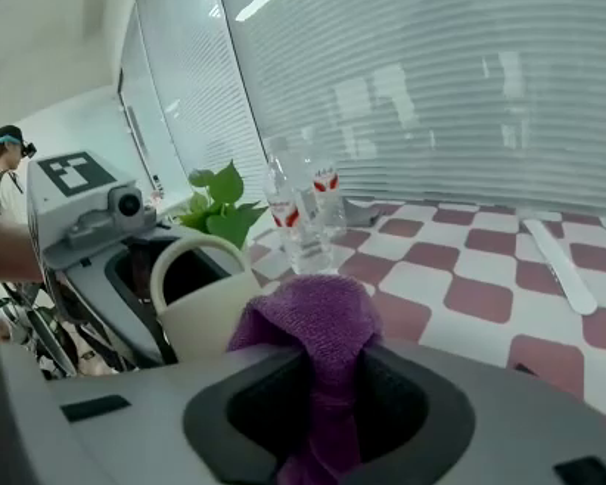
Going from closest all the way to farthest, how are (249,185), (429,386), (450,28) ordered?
(429,386) < (450,28) < (249,185)

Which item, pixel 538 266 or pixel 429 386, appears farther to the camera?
pixel 538 266

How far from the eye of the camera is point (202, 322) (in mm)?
106

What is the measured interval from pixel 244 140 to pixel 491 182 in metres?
0.890

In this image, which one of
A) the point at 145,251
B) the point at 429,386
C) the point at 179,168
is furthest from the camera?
the point at 179,168

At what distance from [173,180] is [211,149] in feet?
3.577

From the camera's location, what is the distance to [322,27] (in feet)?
1.393

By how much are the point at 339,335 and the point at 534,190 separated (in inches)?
20.87

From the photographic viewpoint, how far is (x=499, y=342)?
0.174m

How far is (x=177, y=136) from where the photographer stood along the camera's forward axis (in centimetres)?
137.7

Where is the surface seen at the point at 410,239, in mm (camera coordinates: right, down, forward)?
(201, -3, 386)

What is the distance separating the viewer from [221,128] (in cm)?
95.6

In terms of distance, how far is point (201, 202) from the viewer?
432mm

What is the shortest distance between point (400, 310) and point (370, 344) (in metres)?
0.209

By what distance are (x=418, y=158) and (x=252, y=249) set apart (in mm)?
461

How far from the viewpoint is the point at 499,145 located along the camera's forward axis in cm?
32.1

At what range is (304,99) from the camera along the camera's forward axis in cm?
59.1

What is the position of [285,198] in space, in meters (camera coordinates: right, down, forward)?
(-0.024, -0.058, 0.293)

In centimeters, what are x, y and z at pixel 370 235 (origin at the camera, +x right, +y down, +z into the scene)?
(13.9, -1.4, 44.5)

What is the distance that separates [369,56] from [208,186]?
457 mm

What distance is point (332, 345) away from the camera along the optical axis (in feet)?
0.273

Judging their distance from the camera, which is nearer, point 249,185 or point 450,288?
point 450,288

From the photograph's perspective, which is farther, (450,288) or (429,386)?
(450,288)
